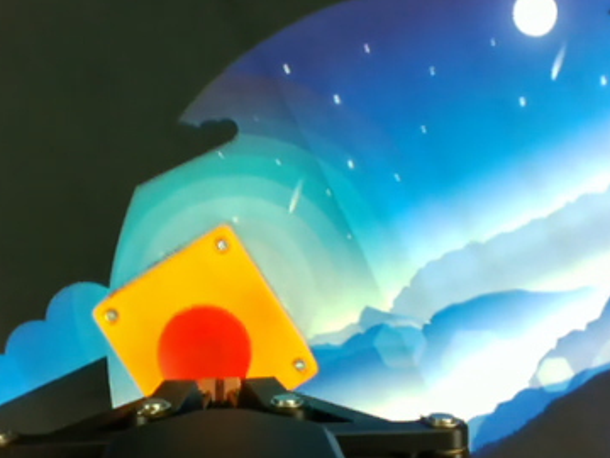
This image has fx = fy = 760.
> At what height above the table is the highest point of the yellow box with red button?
Roughly 8.2 cm.
